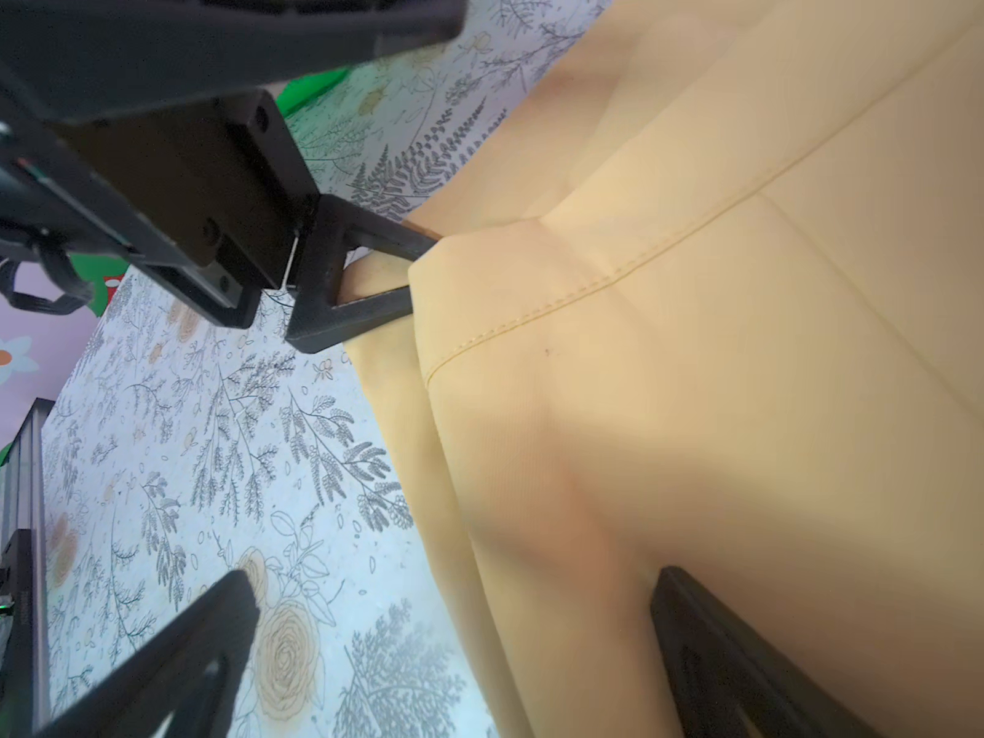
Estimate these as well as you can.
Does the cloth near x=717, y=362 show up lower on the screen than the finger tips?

no

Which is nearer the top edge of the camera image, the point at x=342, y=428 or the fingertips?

the point at x=342, y=428

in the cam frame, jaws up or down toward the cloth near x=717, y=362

up

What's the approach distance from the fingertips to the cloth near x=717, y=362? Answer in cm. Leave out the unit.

2.8

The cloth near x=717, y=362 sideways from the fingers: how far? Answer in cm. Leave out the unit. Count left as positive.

-6.6

